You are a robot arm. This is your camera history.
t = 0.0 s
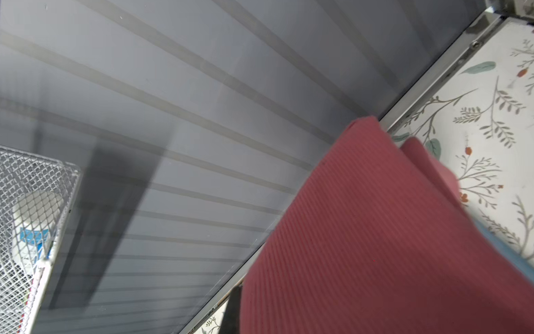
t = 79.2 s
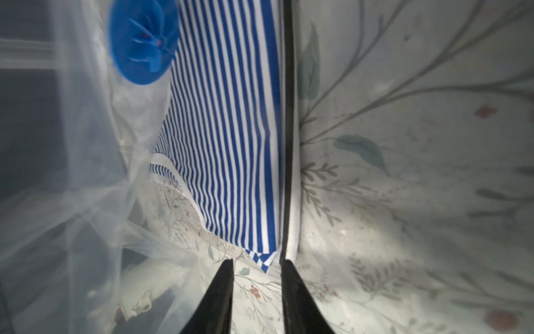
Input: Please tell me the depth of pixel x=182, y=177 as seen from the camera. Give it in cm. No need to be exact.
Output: 22 centimeters.
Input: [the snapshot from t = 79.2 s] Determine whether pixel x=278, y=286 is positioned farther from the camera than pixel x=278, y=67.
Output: Yes.
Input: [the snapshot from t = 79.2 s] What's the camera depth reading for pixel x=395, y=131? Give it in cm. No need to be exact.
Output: 8 centimeters.
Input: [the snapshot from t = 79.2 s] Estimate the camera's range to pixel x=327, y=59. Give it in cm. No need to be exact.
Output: 9 centimeters.
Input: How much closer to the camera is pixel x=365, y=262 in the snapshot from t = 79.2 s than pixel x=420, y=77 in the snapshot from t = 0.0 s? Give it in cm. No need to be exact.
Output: 24 centimeters.
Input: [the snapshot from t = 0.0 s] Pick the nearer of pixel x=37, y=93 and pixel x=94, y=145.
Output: Pixel x=37, y=93.
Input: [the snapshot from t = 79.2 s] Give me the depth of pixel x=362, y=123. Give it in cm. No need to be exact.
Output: 8 centimeters.
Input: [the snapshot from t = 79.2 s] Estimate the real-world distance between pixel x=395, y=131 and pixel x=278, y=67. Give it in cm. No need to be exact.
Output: 6 centimeters.
